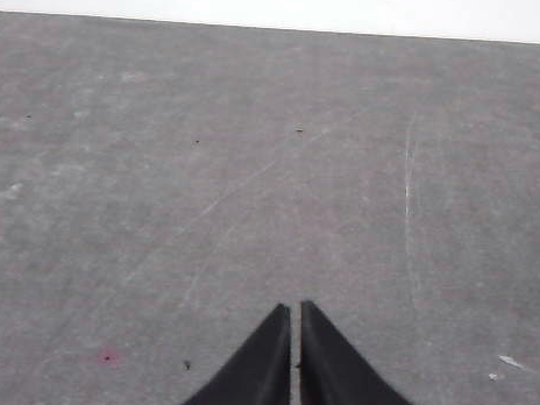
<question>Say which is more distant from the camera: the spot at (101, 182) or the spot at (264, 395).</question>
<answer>the spot at (101, 182)</answer>
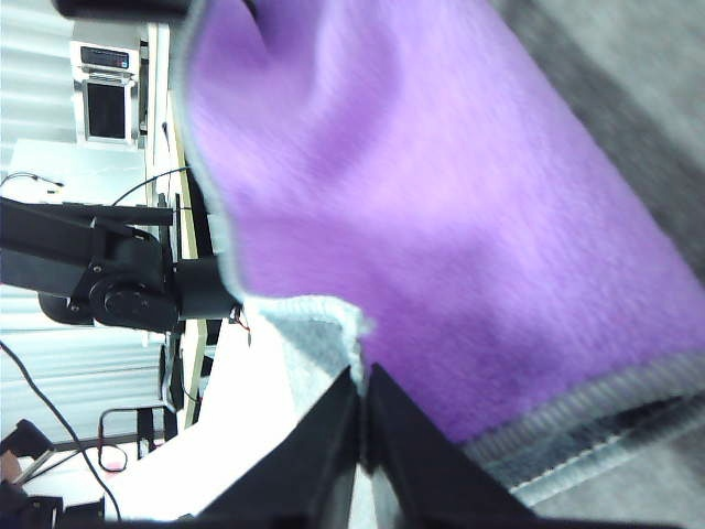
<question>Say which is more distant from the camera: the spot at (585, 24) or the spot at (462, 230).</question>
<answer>the spot at (462, 230)</answer>
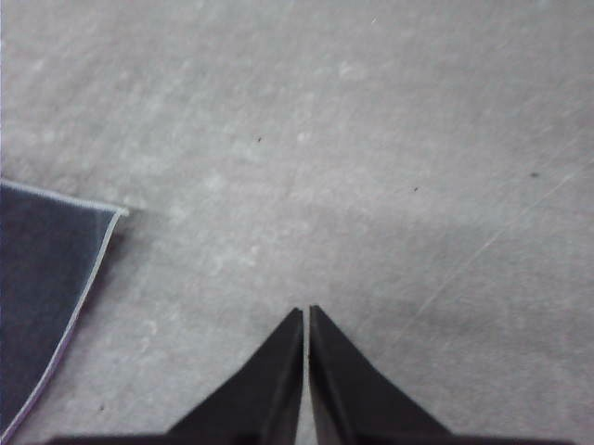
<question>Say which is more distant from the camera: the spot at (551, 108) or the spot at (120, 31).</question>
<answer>the spot at (120, 31)</answer>
